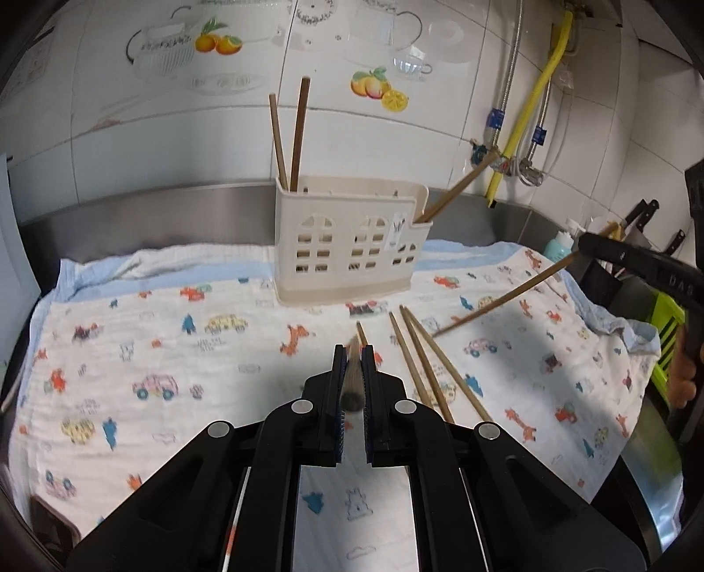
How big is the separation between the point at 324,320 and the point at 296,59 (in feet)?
1.15

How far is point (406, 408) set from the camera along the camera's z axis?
0.08 meters

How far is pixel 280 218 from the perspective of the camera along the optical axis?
10.32 inches

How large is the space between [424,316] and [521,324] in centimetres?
17.7

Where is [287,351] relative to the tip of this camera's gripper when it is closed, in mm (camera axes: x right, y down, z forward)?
(-70, 34, 139)

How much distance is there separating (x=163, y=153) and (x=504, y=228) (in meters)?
0.71

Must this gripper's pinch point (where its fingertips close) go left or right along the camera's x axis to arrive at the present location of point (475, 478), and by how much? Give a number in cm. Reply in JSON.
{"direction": "right", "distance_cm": 3.4}

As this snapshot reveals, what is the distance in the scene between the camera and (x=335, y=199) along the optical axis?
25.6 cm

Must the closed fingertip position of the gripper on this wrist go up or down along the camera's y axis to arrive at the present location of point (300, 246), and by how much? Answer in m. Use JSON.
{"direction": "up", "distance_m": 0.075}

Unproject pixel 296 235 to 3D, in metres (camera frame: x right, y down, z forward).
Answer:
(-0.060, -0.050, 0.270)

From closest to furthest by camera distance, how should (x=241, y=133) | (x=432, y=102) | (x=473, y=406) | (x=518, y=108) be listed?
1. (x=473, y=406)
2. (x=241, y=133)
3. (x=432, y=102)
4. (x=518, y=108)

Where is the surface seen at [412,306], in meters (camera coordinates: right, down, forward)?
(0.079, 0.030, 0.364)

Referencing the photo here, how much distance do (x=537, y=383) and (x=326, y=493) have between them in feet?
0.94

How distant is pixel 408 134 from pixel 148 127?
39.9 centimetres

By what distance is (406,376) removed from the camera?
0.886ft

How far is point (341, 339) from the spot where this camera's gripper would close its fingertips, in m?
0.17

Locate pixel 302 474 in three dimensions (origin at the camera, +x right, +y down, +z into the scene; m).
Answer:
(-0.041, 0.150, 0.172)

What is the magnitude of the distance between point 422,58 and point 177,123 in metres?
0.38

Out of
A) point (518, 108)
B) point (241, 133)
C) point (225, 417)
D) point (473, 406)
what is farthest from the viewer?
point (518, 108)

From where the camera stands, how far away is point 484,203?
519 millimetres

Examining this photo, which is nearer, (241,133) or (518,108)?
(241,133)

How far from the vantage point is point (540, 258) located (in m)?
0.51

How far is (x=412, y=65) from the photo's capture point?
12.36 inches

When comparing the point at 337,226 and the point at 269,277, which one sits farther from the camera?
the point at 269,277

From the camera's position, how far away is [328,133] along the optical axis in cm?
35.2

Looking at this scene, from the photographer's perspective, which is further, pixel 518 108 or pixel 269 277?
pixel 518 108

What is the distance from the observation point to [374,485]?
6.83 inches
